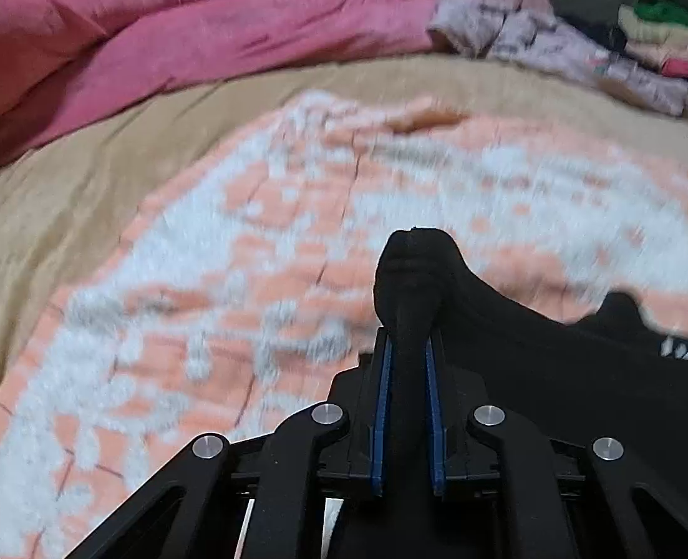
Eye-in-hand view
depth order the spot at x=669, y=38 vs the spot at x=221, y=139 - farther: the spot at x=669, y=38
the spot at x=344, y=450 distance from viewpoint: 2.9 in
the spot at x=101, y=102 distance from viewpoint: 17.9 in
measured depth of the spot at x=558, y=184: 12.1 in
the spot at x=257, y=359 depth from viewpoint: 7.1 in
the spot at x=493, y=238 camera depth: 10.1 in
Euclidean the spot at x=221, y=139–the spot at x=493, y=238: 11.4 in
